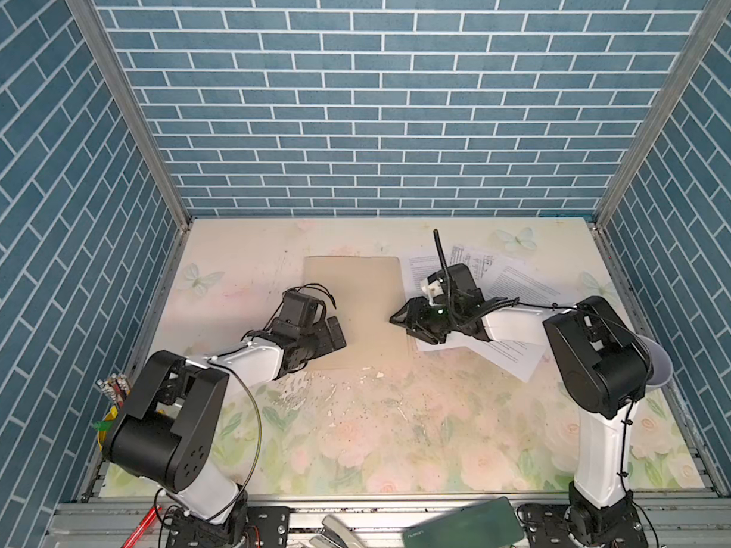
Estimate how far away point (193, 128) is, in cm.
105.7
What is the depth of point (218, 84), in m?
0.971
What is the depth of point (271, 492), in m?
0.797
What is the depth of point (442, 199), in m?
1.238
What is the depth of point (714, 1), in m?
0.834
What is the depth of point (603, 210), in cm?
124.0
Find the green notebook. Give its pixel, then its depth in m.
(447, 541), 0.738 m
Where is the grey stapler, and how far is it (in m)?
(336, 540), 0.724 m
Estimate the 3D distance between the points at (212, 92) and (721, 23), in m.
1.050
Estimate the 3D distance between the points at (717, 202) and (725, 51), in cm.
29.0
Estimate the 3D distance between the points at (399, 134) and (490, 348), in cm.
54.7
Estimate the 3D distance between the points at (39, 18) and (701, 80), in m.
1.255
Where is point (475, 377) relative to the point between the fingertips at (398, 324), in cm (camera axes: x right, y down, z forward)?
16.3, 10.5, -4.7
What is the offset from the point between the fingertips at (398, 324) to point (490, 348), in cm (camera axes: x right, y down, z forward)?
20.5, 5.1, -0.7
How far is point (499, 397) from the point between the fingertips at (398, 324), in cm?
26.1
